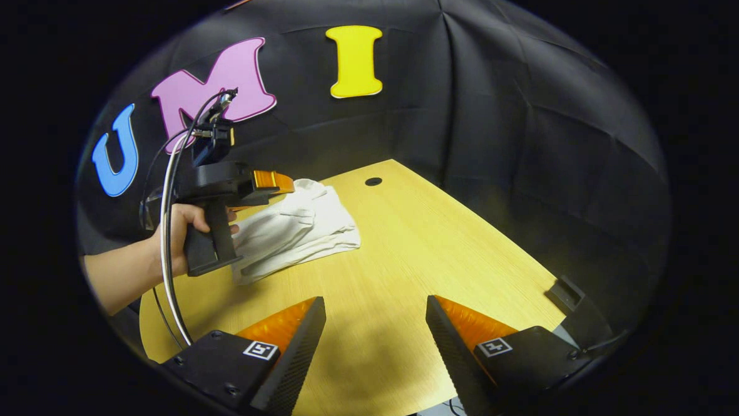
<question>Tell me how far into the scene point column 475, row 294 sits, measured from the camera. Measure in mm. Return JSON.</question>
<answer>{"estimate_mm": 254}</answer>
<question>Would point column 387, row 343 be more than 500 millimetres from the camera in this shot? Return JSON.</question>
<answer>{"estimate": false}</answer>
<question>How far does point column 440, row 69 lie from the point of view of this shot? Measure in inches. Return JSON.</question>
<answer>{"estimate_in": 21.4}</answer>
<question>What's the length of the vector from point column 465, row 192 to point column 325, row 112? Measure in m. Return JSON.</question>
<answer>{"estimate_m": 0.643}</answer>
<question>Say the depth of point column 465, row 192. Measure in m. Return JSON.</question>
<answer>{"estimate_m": 0.774}</answer>
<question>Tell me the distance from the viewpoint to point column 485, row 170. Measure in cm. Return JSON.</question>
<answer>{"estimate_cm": 66.6}</answer>
